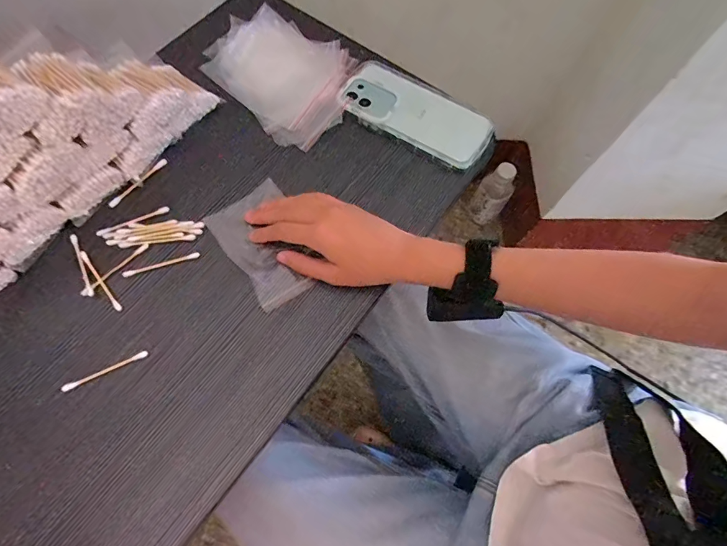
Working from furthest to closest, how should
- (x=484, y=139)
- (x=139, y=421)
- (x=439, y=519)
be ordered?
(x=484, y=139)
(x=439, y=519)
(x=139, y=421)

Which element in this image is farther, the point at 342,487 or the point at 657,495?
the point at 342,487

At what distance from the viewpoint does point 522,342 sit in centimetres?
45.3

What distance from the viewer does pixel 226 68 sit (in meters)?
0.434

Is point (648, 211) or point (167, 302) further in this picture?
point (648, 211)

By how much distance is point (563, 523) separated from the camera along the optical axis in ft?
1.036

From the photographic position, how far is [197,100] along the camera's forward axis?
1.370 feet

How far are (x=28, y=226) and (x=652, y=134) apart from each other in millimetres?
758

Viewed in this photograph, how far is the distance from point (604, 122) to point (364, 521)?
0.598 m

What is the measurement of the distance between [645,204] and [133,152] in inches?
31.82

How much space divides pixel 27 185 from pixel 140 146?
0.325 ft

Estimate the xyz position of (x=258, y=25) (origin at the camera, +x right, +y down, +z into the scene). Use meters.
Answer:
(-0.116, -0.271, 0.442)

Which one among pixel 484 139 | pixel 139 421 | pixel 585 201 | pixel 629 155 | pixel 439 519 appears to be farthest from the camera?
pixel 585 201

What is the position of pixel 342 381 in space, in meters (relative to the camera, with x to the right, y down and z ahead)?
(-0.043, 0.220, 0.815)

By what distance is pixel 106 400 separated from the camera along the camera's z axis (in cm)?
35.4

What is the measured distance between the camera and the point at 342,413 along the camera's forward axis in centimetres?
79.6

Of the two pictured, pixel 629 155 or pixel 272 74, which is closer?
pixel 272 74

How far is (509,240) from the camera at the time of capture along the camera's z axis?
0.887 meters

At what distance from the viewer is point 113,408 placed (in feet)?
1.160

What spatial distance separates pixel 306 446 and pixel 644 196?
69.7 centimetres

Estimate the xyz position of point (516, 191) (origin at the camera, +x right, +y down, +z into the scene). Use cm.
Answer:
(30.8, -16.4, 81.2)

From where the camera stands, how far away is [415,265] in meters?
0.343

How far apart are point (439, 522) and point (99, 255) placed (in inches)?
16.08
